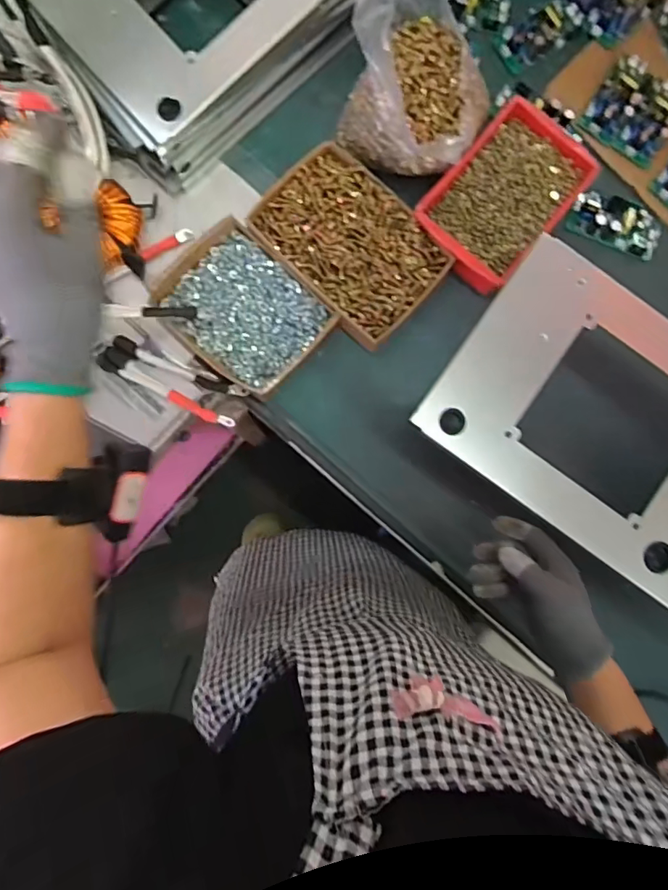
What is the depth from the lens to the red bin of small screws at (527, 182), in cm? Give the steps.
Edge pixels: (572, 137), (453, 270)
Physical size across the view ≈ 21.3 cm
Size in pixels = sqrt((572 - 453)^2 + (270 - 137)^2) = 178 px
Focal length ≈ 530 px
Depth = focal length * physical size / size in pixels = 530 * 21.3 / 178 = 63.4 cm
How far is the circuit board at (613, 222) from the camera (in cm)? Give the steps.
Edge pixels: (574, 204), (659, 240)
Physical size across the view ≈ 11.7 cm
Size in pixels = sqrt((659 - 574)^2 + (240 - 204)^2) = 92 px
Depth = focal length * physical size / size in pixels = 530 * 11.7 / 92 = 67.4 cm
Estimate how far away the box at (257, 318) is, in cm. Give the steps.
Edge pixels: (183, 252), (298, 366)
Physical size across the view ≈ 19.0 cm
Size in pixels = sqrt((298 - 183)^2 + (366 - 252)^2) = 162 px
Depth = focal length * physical size / size in pixels = 530 * 19.0 / 162 = 62.2 cm
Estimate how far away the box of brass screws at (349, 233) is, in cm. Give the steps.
Edge pixels: (286, 172), (415, 310)
Physical size across the view ≈ 22.1 cm
Size in pixels = sqrt((415 - 286)^2 + (310 - 172)^2) = 189 px
Depth = focal length * physical size / size in pixels = 530 * 22.1 / 189 = 62.0 cm
